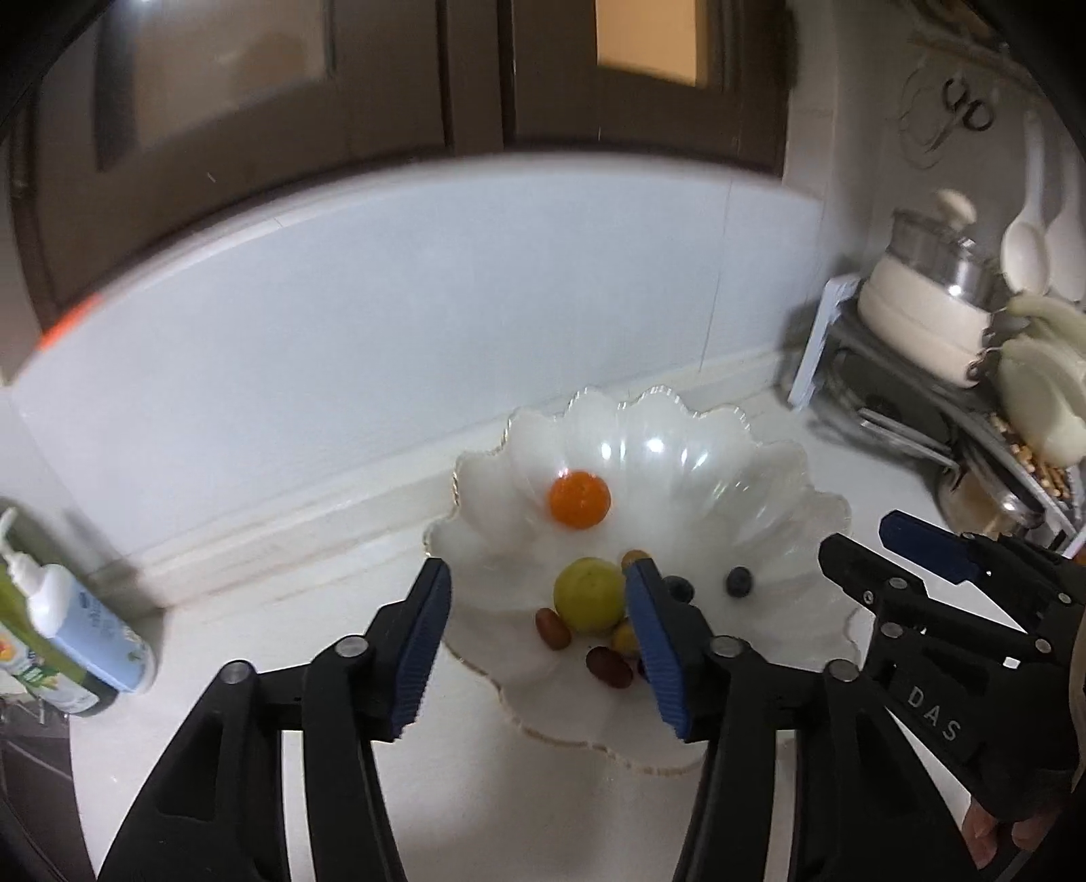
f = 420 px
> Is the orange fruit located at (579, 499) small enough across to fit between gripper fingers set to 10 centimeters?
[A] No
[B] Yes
B
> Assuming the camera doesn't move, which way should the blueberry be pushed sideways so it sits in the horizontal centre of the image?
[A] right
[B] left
B
